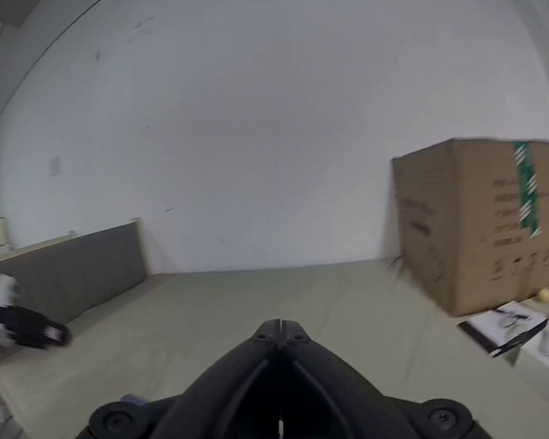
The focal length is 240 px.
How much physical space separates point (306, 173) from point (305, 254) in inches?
16.57

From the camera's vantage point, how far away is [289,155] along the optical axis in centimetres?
115.8

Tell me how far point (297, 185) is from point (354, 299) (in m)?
0.633

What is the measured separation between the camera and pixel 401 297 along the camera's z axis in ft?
2.302

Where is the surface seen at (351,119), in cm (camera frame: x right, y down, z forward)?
(38.0, -49.7, 106.9)

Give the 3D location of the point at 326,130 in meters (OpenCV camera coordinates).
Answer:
(0.257, -0.441, 1.103)

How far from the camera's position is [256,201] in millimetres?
1228

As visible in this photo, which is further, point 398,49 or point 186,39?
point 186,39

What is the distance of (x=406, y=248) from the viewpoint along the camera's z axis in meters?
0.994

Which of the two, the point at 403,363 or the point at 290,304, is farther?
the point at 290,304

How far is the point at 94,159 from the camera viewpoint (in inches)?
55.66

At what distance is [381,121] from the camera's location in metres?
1.040

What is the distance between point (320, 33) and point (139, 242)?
1.647 meters

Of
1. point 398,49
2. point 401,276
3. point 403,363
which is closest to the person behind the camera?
point 403,363

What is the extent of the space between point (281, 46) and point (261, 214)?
94.3 cm

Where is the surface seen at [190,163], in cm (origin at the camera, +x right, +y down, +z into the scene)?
(-47.5, -32.0, 126.7)

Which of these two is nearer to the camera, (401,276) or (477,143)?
(477,143)

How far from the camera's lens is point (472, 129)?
926 mm

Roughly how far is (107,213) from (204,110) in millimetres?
1025

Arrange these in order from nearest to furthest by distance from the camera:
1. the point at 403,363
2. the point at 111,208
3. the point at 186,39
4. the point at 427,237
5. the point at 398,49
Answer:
the point at 403,363, the point at 427,237, the point at 398,49, the point at 186,39, the point at 111,208

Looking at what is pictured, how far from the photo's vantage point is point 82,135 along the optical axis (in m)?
1.416

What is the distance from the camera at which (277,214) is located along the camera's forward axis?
1216 mm

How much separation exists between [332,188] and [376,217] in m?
0.269
